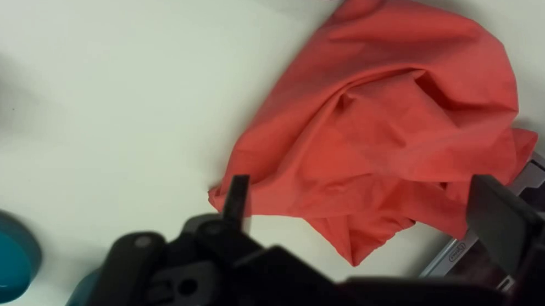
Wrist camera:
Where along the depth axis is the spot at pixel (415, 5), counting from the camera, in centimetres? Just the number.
33.8
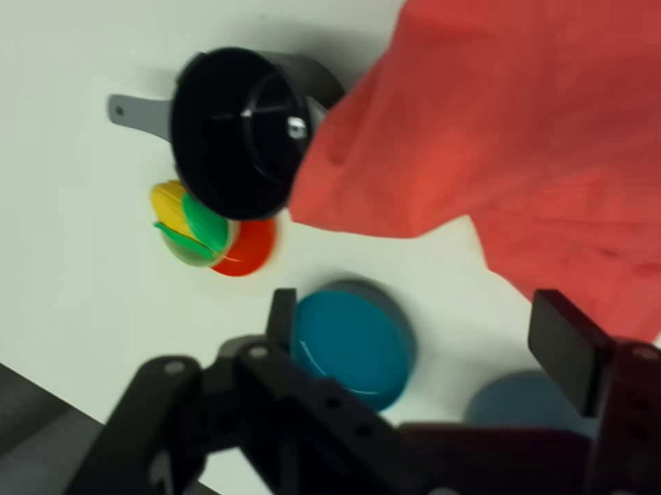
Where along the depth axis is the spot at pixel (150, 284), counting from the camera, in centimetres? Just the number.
52.9
